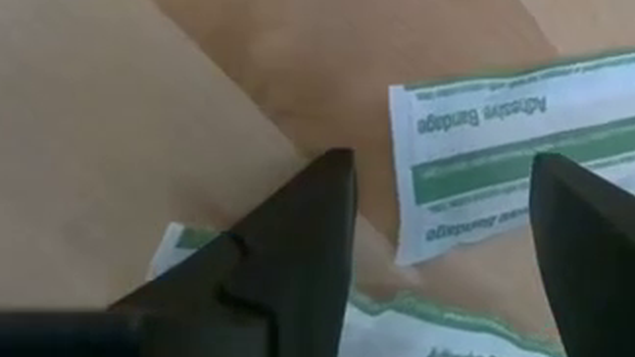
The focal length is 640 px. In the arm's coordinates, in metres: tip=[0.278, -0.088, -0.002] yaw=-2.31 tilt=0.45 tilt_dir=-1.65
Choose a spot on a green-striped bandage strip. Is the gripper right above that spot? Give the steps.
Green-striped bandage strip: at (575, 134)
Where the gripper would land: (445, 190)
Error right in the image ≈ 0.027 m
Error up in the image ≈ 0.009 m
Image right, in the arm's axes = (cos(yaw), sin(yaw)) = (cos(-2.31), sin(-2.31)) = (-0.674, -0.739)
Image up, in the arm's axes = (-sin(yaw), cos(yaw)) = (0.739, -0.674)
Move = error right × image right + error up × image up = 0.027 × (-0.674, -0.739) + 0.009 × (0.739, -0.674) = (-0.012, -0.026) m
New position = tip + move = (0.278, -0.088) + (-0.012, -0.026) = (0.266, -0.114) m
Length of the move = √((-0.012)² + (-0.026)²) = 0.029 m
Lined up (within 0.02 m)? 0.029 ≥ 0.02, so no
